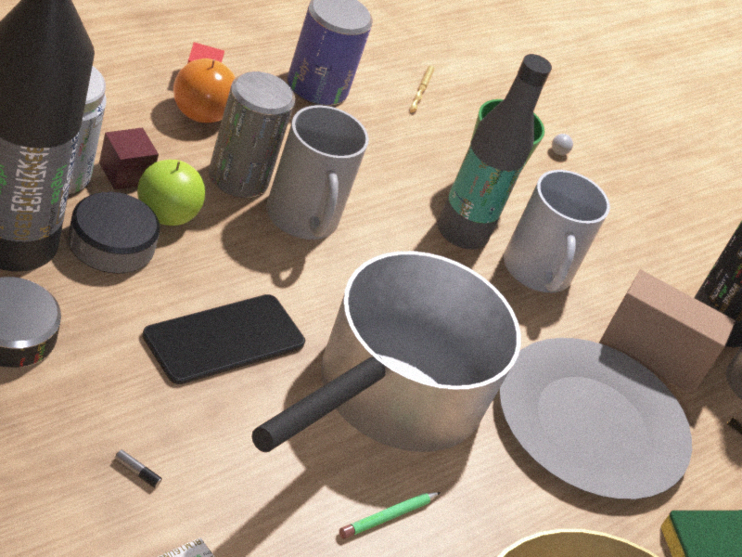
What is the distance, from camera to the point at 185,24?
5.672 ft

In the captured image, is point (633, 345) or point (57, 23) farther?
point (633, 345)

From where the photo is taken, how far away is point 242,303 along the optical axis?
1.43m

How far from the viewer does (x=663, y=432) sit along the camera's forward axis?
146.1 cm

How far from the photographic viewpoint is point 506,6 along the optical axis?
6.418 feet

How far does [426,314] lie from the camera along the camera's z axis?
146.6 centimetres

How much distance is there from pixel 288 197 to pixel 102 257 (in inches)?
8.21

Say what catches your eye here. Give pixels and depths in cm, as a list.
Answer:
- pot (418, 339): 146.5 cm
- battery (138, 468): 125.3 cm

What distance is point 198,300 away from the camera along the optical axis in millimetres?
1424

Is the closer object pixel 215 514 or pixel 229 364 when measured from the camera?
pixel 215 514

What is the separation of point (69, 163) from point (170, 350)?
193 mm

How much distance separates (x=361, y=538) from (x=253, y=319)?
253 mm

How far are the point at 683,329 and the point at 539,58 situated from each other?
1.008 feet

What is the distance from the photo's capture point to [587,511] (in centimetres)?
137.4

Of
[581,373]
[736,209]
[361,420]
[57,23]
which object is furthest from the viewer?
[736,209]

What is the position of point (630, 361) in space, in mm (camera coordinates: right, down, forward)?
(266, 85, 1513)

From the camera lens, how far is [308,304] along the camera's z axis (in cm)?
146.2

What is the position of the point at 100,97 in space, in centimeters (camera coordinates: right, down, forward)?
(-25.8, -17.2, 140.8)
